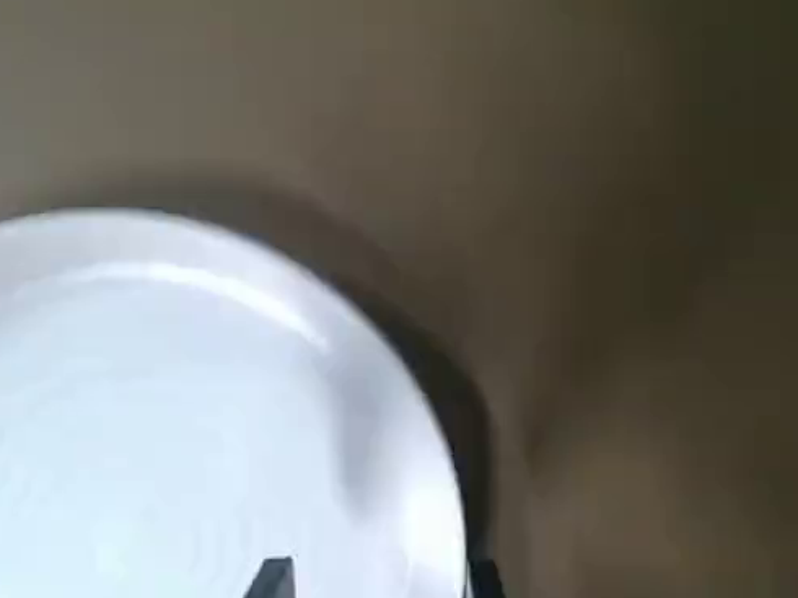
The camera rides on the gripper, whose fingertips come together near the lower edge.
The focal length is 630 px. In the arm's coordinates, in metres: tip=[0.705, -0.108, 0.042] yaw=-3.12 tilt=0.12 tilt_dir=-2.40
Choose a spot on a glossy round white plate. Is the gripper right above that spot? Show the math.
Glossy round white plate: at (142, 408)
Going straight down, the gripper lands at: (379, 545)
Offset right in the image ≈ -0.068 m
Offset up in the image ≈ 0.042 m
Image right, in the arm's axes = (cos(yaw), sin(yaw)) = (cos(-3.12), sin(-3.12)) = (-1.000, -0.022)
Image up, in the arm's axes = (-sin(yaw), cos(yaw)) = (0.022, -1.000)
Move = offset right · image right + offset up · image up = -0.068 · (-1.000, -0.022) + 0.042 · (0.022, -1.000) = (0.069, -0.041) m
Target = tip + move = (0.705, -0.108) + (0.069, -0.041) = (0.774, -0.149) m
Distance to move = √(0.069² + (-0.041)²) = 0.080 m
Lined up (within 0.02 m)? 0.080 ≥ 0.02, so no
